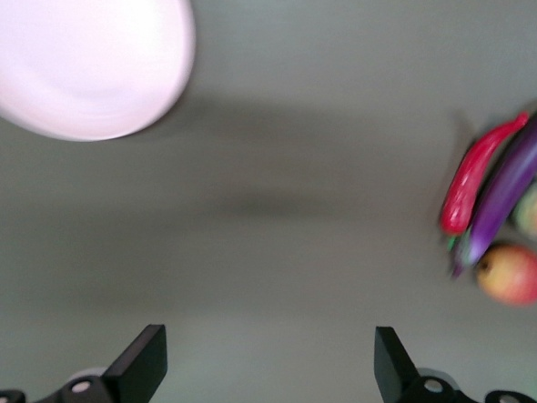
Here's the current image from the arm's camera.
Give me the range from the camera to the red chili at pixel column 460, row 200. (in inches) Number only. 16.6
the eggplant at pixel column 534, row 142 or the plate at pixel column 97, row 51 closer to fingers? plate
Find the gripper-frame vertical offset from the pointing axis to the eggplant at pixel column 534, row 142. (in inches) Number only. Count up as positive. 4.2
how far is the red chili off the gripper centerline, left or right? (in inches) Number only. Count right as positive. 8.2
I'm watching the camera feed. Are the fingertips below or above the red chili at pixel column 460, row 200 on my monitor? below
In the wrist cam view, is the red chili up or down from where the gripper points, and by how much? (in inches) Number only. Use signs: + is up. 1.5
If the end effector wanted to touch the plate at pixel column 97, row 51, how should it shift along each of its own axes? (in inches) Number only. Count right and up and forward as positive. -6.9, 7.4, 7.2
